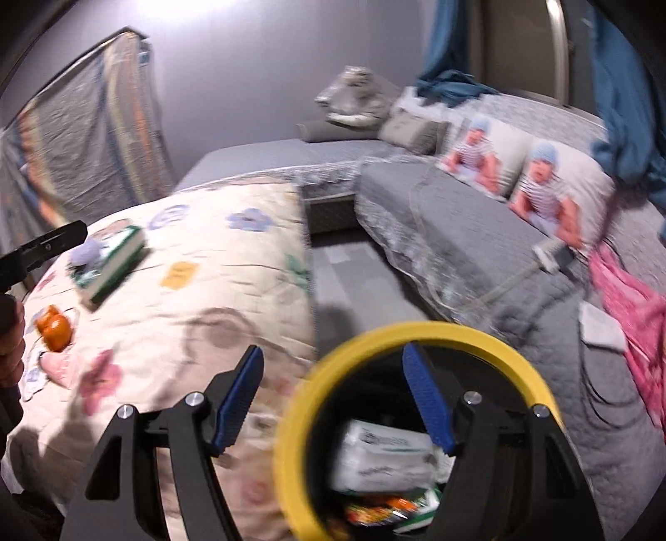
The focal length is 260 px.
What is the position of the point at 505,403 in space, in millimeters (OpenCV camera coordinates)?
(186, 130, 208)

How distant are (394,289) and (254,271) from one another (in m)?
0.85

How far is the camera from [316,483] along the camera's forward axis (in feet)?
0.54

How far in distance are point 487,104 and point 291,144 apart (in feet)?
4.17

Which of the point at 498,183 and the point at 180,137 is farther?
the point at 180,137

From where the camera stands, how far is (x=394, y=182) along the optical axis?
0.90m

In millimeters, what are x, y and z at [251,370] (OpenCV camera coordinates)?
(-35, 37, 101)

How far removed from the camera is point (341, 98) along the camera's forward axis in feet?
4.88

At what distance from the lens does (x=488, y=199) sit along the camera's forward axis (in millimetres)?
800

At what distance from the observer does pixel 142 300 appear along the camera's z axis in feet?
0.87

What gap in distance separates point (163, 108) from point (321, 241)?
1662mm

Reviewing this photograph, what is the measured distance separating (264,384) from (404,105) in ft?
6.64

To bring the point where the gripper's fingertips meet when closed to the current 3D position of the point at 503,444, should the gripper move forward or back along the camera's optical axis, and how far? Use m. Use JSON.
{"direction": "back", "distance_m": 0.069}

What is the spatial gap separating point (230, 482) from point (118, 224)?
0.67 m

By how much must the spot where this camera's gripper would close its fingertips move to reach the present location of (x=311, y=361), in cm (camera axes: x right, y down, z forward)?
(-2.6, 5.3, 15.4)

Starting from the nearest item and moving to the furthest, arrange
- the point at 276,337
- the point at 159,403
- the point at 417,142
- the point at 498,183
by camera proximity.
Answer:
the point at 159,403 → the point at 276,337 → the point at 498,183 → the point at 417,142

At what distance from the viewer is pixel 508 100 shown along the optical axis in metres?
0.82

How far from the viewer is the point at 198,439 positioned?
0.06 metres

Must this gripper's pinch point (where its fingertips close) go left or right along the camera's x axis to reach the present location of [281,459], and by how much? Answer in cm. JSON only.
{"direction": "left", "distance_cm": 4.2}

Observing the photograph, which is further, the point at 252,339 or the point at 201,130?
the point at 201,130

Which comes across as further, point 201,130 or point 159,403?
point 201,130

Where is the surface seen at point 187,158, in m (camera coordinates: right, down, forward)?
(-1.166, -1.005, 1.631)

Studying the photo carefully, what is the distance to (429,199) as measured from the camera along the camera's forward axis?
762 mm

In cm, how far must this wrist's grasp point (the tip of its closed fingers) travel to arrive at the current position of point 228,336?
14.3

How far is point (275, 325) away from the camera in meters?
0.27

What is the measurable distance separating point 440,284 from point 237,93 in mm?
1913

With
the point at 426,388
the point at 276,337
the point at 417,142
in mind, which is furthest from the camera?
the point at 417,142
